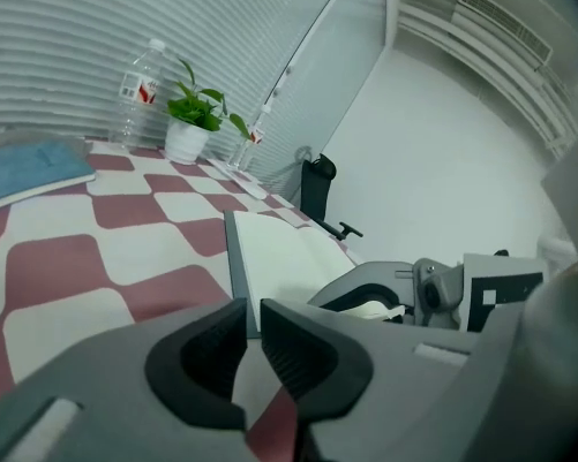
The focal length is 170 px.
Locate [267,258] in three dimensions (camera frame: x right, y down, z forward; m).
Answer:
(-0.031, 0.040, 0.250)

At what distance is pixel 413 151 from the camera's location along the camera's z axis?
147.2 cm

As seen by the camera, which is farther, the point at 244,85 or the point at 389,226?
the point at 389,226

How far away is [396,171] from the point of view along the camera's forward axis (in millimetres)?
1570

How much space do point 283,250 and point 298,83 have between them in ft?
2.65

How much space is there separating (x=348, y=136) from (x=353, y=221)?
85.8 cm

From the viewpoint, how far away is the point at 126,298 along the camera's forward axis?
3.71 inches

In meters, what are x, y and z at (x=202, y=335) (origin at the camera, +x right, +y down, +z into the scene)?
(-0.036, 0.048, 0.065)

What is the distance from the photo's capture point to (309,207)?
1.50 meters

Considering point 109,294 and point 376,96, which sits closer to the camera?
point 109,294

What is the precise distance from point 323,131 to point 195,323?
1.57 metres

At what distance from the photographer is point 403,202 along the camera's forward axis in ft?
5.37

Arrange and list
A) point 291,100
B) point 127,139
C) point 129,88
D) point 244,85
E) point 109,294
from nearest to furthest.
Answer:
point 109,294 → point 129,88 → point 127,139 → point 244,85 → point 291,100

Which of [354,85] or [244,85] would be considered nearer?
[244,85]

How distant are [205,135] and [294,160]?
1.01m

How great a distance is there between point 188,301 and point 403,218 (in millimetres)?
2001

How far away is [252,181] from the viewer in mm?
533

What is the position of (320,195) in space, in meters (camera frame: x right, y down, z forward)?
(0.296, -0.331, 1.617)

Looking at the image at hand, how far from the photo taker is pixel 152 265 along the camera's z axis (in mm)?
131

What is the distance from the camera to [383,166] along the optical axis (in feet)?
5.20

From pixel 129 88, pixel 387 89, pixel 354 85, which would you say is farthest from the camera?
pixel 387 89

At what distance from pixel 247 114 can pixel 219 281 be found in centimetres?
64.9

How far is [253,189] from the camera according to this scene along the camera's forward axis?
433 mm
